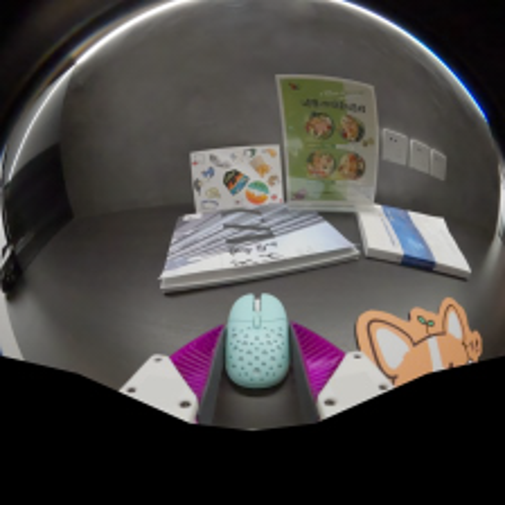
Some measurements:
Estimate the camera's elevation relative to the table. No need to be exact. about 186 millimetres
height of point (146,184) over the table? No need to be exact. about 77 millimetres
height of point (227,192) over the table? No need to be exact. about 49 millimetres
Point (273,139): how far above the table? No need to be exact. about 166 millimetres
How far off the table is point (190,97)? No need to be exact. about 303 millimetres
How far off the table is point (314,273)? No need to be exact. about 0 millimetres
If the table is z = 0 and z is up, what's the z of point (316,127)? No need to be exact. about 199 millimetres
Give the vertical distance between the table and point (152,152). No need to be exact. about 168 millimetres
